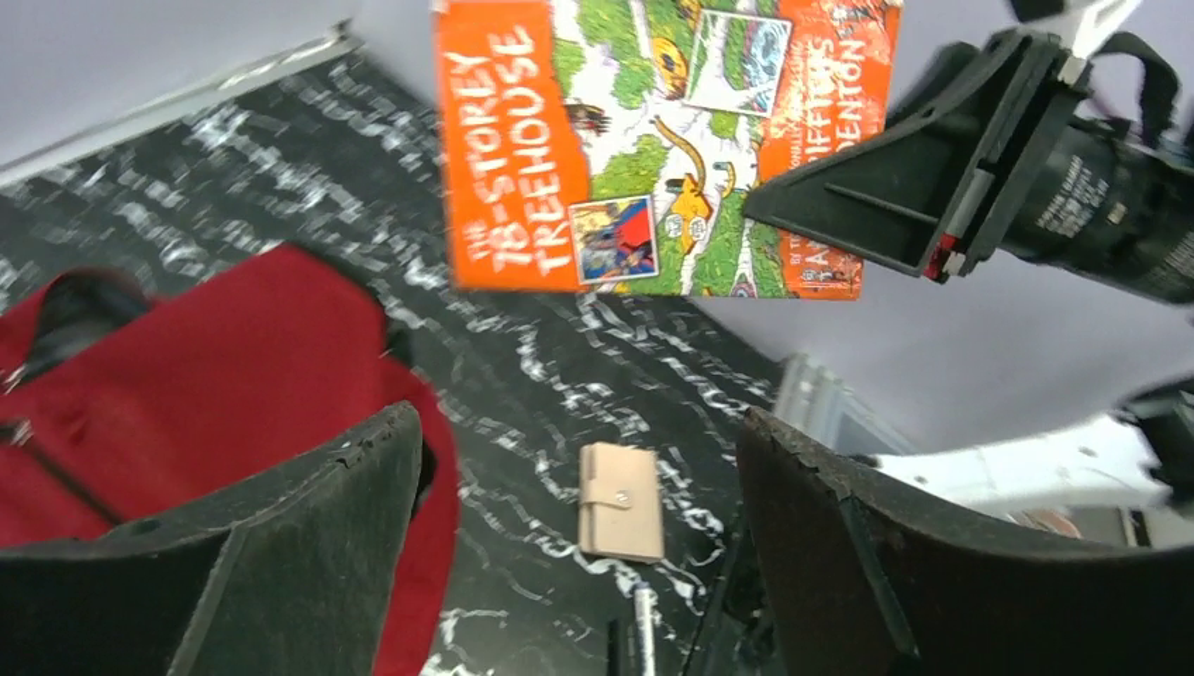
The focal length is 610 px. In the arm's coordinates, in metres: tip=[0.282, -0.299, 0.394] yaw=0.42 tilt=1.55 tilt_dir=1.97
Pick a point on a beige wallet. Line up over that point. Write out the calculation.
Beige wallet: at (621, 499)
Where the gripper would land: (347, 674)
Offset right in the image ≈ 0.208 m
Offset up in the image ≈ 0.159 m
Image right, in the arm's axes = (cos(yaw), sin(yaw)) = (cos(0.42), sin(0.42)) = (0.913, 0.408)
Image up, in the arm's axes = (-sin(yaw), cos(yaw)) = (-0.408, 0.913)
Move = offset right × image right + offset up × image up = 0.208 × (0.913, 0.408) + 0.159 × (-0.408, 0.913) = (0.125, 0.230) m
Goal = tip + move = (0.282, -0.299) + (0.125, 0.230) = (0.407, -0.069) m
Distance to move = √(0.125² + 0.230²) = 0.262 m
Lined up before moving (within 0.02 m)? 0.262 ≥ 0.02, so no
